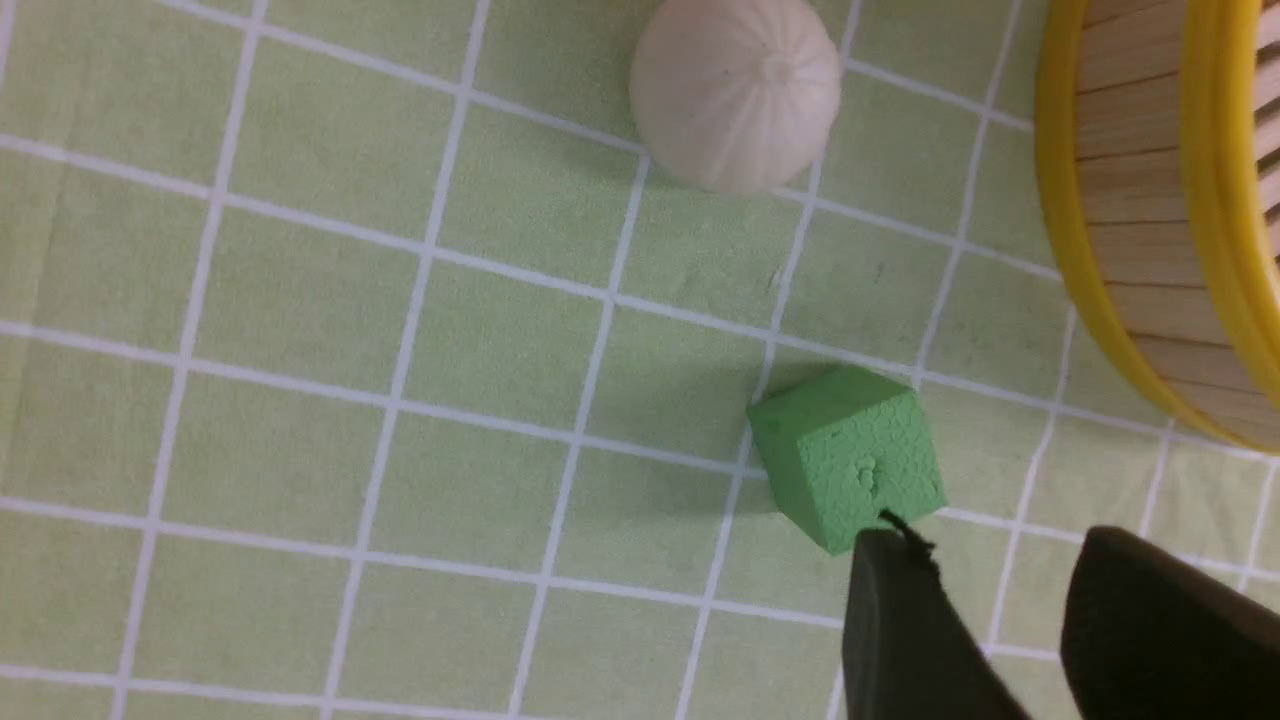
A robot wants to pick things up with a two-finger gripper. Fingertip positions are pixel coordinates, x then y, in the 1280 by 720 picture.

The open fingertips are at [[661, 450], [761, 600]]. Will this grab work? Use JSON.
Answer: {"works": false, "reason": "misses"}

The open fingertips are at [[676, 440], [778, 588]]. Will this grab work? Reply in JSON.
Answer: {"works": false, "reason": "slips"}

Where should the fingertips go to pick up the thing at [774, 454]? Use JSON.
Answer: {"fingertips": [[782, 369], [868, 523]]}

